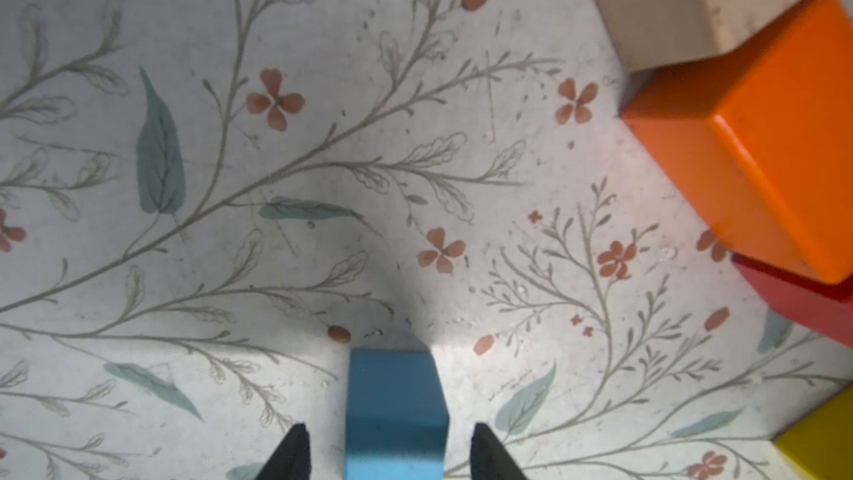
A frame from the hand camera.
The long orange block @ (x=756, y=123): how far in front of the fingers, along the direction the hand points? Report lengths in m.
roughly 0.014 metres

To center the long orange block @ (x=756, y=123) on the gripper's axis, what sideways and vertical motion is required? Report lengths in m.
0.078 metres right, then 0.076 metres up

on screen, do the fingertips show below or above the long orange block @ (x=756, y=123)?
below

